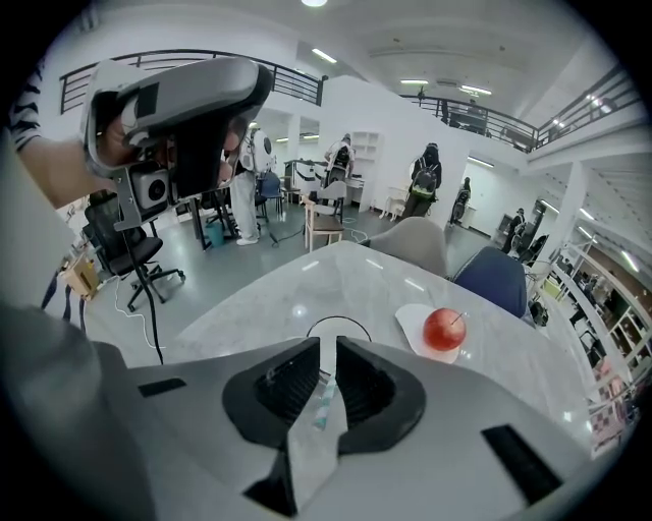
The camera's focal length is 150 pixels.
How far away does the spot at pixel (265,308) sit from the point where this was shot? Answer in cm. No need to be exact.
30 centimetres
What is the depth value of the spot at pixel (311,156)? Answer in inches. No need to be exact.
166 inches
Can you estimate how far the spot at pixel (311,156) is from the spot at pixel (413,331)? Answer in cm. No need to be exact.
525 centimetres
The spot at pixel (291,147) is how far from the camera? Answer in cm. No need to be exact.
352 centimetres
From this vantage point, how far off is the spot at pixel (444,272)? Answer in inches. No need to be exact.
27 inches
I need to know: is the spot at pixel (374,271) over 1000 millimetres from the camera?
no
